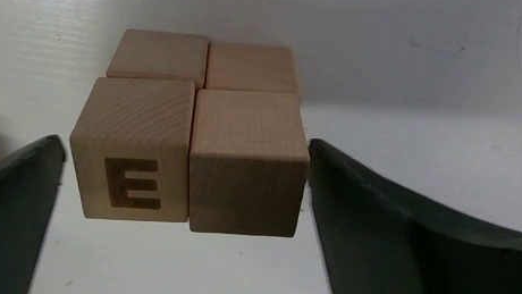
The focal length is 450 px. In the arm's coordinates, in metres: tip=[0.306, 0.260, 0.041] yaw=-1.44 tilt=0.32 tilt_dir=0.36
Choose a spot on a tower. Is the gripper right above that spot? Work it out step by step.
Tower: at (246, 152)
Where the gripper would land: (182, 148)
Error right in the picture: about 0.020 m
Error up in the picture: about 0.023 m
Picture right, in the arm's axes = (cos(yaw), sin(yaw)) = (cos(-1.44), sin(-1.44)) = (0.130, -0.991)
Picture up, in the arm's axes = (-sin(yaw), cos(yaw)) = (0.991, 0.130)
Move = error right * picture right + error up * picture up = 0.020 * (0.130, -0.991) + 0.023 * (0.991, 0.130) = (0.025, -0.017) m
New position = tip + move = (0.306, 0.260) + (0.025, -0.017) = (0.331, 0.243) m
Length of the move = sqrt(0.025^2 + (-0.017)^2) = 0.030 m
Lined up (within 0.02 m)? 0.030 >= 0.02, so no
